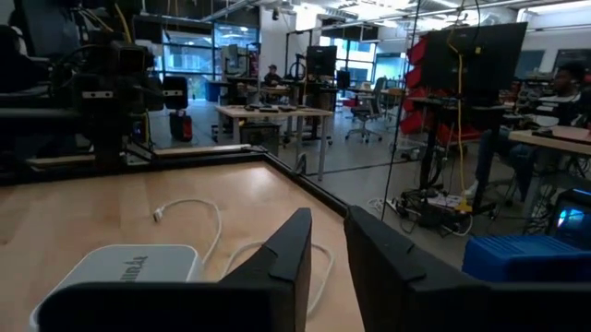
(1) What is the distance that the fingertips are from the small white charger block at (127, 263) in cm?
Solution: Estimated at 11.2 cm.
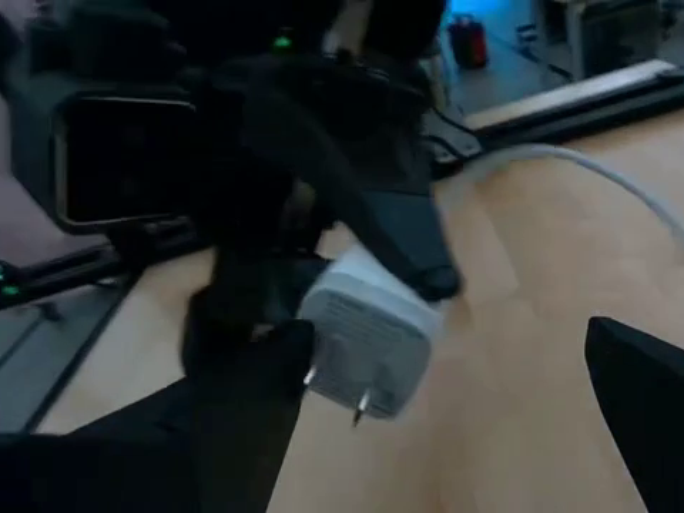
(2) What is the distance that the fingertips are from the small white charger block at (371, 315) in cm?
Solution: Estimated at 1.9 cm.
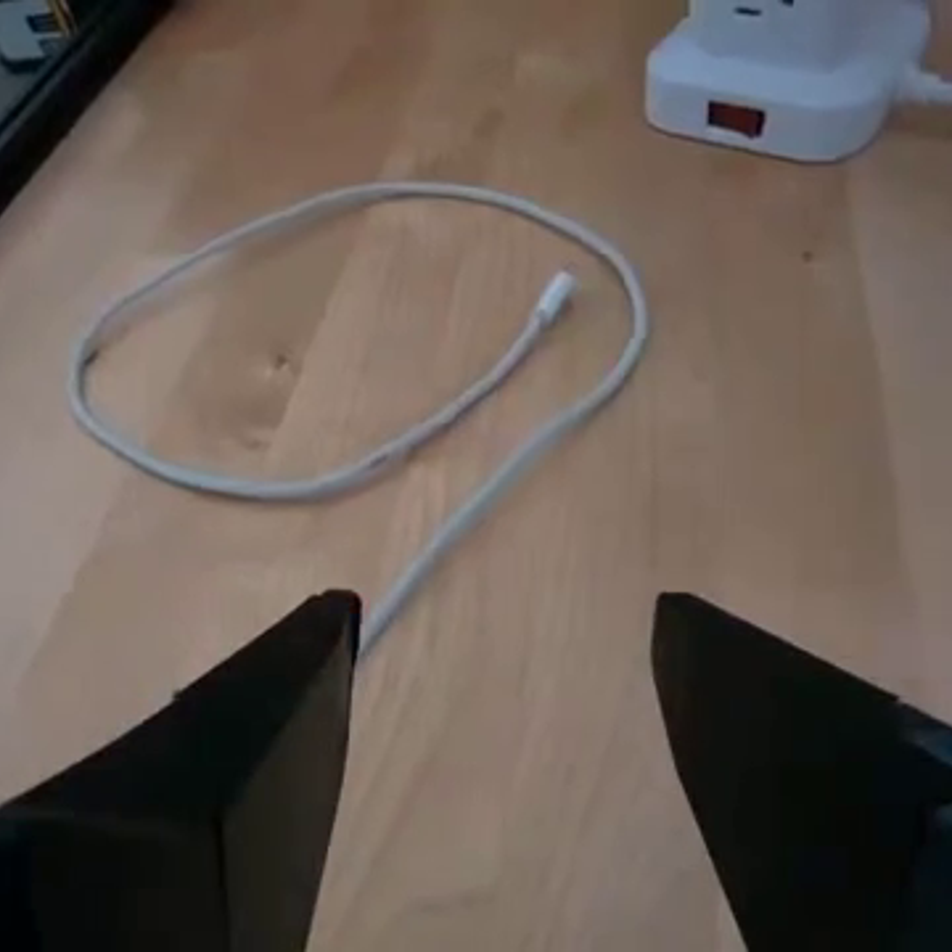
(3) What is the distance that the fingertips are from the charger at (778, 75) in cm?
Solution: Estimated at 27.3 cm.
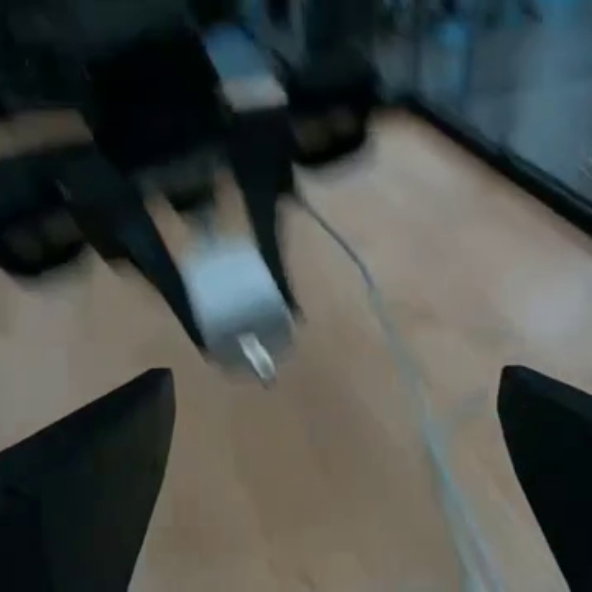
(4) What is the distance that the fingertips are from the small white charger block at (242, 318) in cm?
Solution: Estimated at 8.7 cm.
